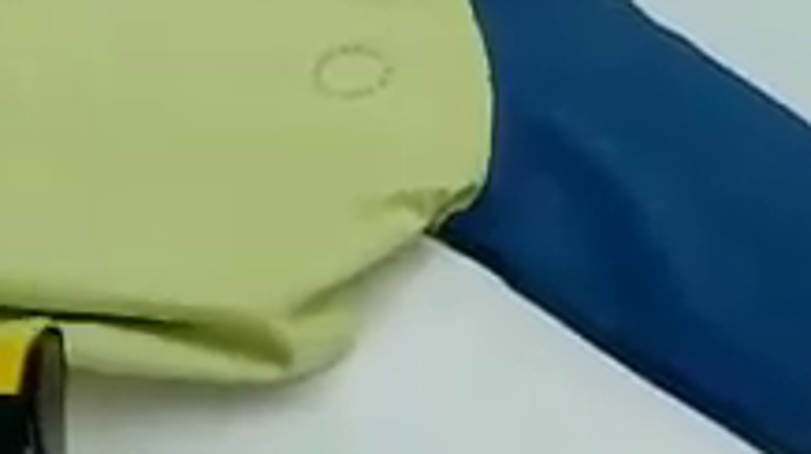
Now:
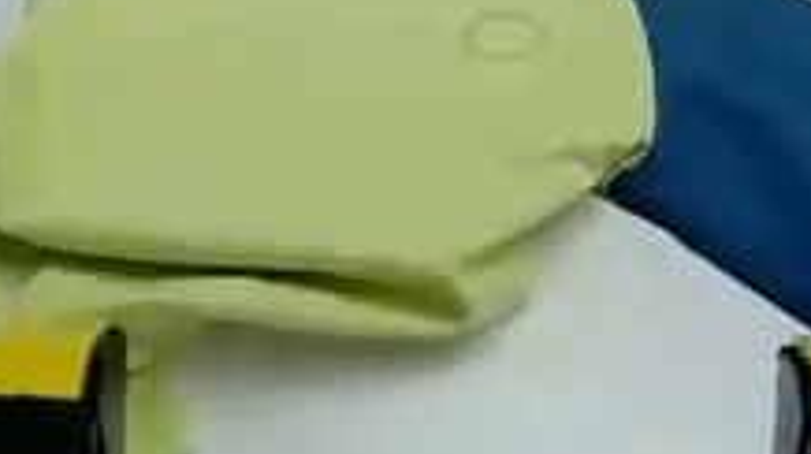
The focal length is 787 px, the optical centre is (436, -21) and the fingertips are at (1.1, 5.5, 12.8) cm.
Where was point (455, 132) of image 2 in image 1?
[294, 176]
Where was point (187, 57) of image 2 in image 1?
[50, 100]
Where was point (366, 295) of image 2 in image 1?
[203, 340]
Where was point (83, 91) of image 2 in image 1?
out of view
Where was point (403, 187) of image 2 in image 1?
[240, 234]
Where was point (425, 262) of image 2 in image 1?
[254, 309]
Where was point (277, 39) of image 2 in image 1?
[135, 79]
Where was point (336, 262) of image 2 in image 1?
[175, 309]
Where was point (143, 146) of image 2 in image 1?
[5, 194]
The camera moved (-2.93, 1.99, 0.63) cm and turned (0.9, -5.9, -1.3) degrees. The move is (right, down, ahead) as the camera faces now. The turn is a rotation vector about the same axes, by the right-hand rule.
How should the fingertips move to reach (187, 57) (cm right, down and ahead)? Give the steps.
Same point in image 1: (50, 100)
Lens distortion: too large to triangulate
Estimated depth ~ 29.8 cm
Right of the camera ~ -9.8 cm
Down from the camera ~ 3.1 cm
Offset = (right, down, depth) - fingertips = (-9.8, 3.1, 29.8) - (1.1, 5.5, 12.8) = (-10.9, -2.4, 17.0) cm
Is that point where the fingertips would close? no
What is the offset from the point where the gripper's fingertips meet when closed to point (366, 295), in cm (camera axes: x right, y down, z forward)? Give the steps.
Same point in image 1: (203, 340)
Lens distortion: too large to triangulate
Estimated depth ~ 19.8 cm
Right of the camera ~ -1.9 cm
Down from the camera ~ 8.4 cm
Offset = (right, down, depth) - fingertips = (-1.9, 8.4, 19.8) - (1.1, 5.5, 12.8) = (-3.0, 2.9, 7.0) cm
Is that point where the fingertips would close? no
